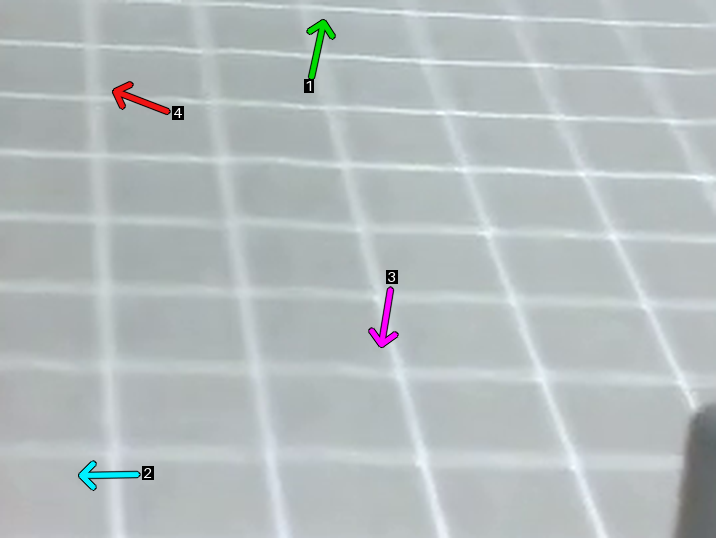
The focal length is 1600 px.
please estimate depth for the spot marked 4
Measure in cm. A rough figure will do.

63 cm

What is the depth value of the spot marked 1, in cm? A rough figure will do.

70 cm

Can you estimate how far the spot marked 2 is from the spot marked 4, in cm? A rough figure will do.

21 cm

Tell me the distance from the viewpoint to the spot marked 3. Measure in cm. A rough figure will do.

54 cm

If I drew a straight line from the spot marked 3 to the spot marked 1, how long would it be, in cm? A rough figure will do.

21 cm

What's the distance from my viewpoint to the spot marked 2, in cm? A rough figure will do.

47 cm

